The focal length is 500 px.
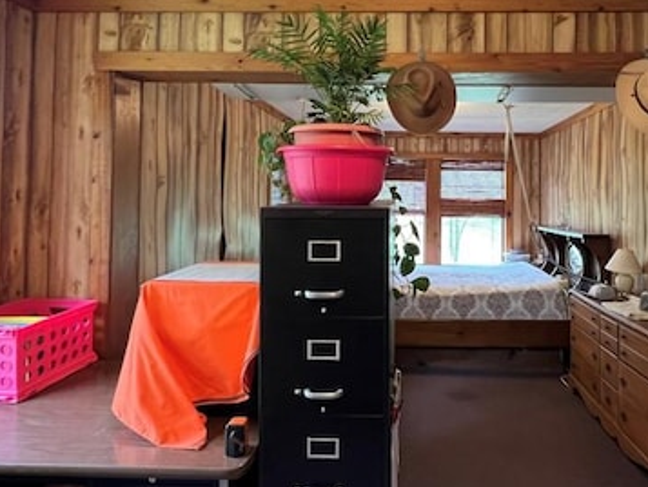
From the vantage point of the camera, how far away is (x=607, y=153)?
14.3 ft

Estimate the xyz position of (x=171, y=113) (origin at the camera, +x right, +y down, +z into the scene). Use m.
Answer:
(-0.88, -0.79, 3.09)

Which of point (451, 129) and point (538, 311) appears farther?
point (451, 129)

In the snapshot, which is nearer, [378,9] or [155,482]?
[155,482]

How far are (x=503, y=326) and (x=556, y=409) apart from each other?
940 mm

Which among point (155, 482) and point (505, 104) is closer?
point (155, 482)

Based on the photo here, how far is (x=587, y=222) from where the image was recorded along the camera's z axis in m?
4.98

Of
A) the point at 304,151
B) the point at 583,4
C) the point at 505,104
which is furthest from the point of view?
the point at 505,104

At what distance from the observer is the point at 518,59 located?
6.84ft

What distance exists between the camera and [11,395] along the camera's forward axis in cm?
215

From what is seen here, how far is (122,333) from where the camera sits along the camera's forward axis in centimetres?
263

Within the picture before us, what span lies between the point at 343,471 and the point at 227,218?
106 inches

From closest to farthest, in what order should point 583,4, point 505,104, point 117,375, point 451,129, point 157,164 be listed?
point 583,4
point 117,375
point 157,164
point 505,104
point 451,129

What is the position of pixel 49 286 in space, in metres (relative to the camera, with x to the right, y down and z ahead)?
(-1.23, 0.17, 2.58)

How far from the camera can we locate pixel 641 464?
2643 mm

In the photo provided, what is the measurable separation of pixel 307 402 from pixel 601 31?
1977 mm

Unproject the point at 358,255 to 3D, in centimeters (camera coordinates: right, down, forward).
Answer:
(11, 3, 149)

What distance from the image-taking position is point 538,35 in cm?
208

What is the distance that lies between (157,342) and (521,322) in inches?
134

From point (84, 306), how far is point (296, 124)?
1.44m

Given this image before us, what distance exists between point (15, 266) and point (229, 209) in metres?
1.69

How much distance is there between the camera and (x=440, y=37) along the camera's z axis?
2150 millimetres

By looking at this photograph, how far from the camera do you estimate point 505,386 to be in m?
4.01
